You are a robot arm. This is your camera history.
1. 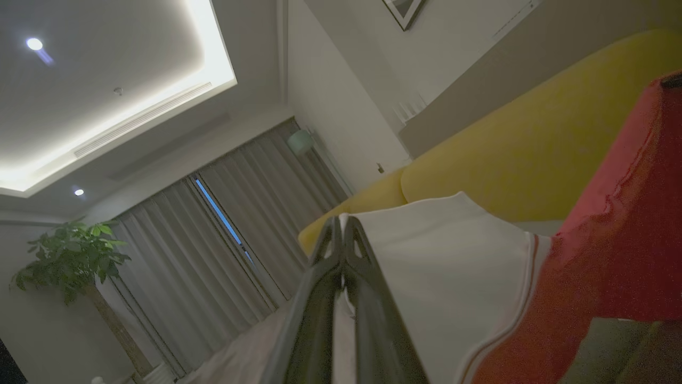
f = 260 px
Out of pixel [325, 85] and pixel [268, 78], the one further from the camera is pixel [268, 78].
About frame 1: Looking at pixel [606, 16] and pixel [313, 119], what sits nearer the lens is pixel [606, 16].
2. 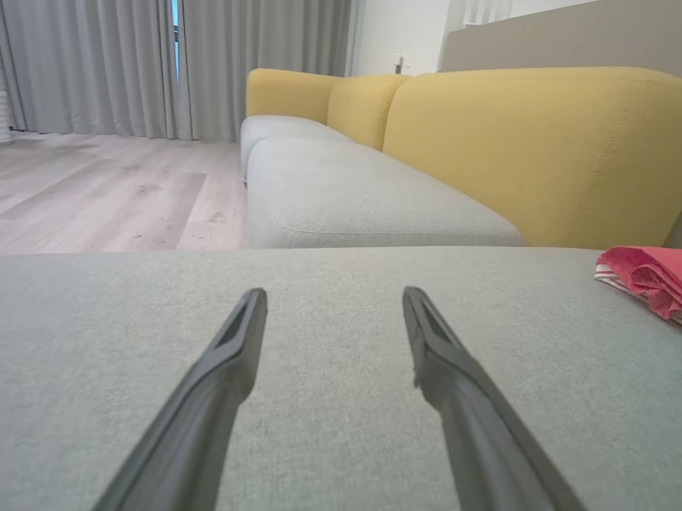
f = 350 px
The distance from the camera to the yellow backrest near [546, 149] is 0.8 m.
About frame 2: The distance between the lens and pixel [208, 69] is 3.1 m.
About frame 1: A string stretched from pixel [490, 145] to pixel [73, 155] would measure 3.2 m.
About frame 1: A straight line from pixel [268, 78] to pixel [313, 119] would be 0.7 m long.
